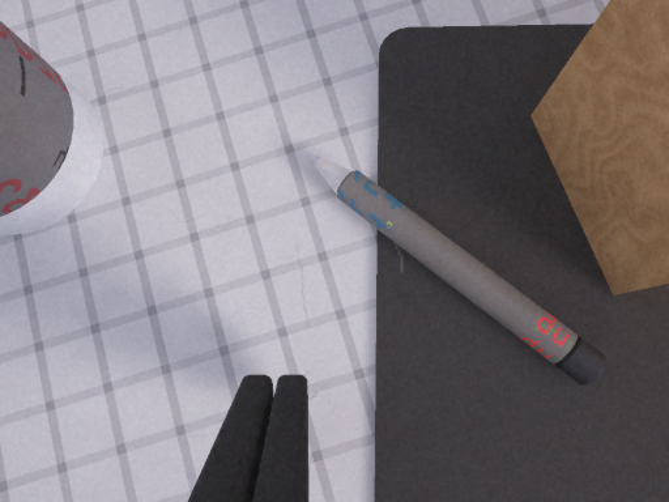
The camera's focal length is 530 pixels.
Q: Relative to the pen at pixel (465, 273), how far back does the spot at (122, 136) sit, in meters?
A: 0.023 m
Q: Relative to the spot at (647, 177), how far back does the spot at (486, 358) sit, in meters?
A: 0.028 m
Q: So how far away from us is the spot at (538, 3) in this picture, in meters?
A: 0.144 m
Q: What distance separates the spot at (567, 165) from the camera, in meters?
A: 0.127 m
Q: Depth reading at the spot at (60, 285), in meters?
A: 0.139 m
